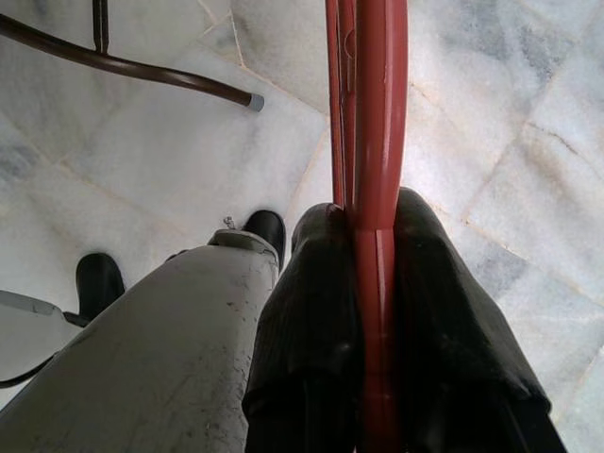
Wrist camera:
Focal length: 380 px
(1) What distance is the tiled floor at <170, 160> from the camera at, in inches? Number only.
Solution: 24.1
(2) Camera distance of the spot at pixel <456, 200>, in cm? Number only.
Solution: 63.4
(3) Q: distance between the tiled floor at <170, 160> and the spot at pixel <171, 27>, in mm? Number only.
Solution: 209
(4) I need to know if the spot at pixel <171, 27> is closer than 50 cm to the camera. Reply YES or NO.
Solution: NO
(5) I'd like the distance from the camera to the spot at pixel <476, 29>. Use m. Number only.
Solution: 0.625
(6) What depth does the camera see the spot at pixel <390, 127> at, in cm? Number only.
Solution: 6.6
